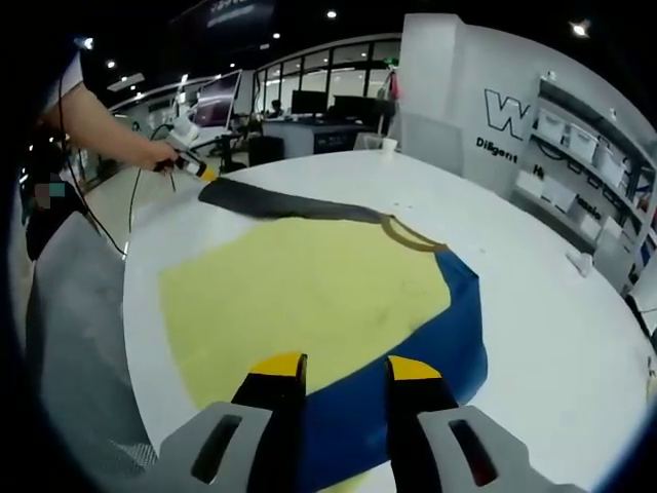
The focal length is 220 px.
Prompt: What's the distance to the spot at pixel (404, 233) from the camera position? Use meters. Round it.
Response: about 0.39m

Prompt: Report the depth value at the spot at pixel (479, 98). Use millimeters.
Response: about 1559mm

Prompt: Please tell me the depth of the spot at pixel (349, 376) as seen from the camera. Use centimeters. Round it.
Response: about 19cm

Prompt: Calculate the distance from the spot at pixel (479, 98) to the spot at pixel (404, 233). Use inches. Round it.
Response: about 99in

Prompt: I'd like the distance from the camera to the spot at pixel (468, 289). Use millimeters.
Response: about 278mm

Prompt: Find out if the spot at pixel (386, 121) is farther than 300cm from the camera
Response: no

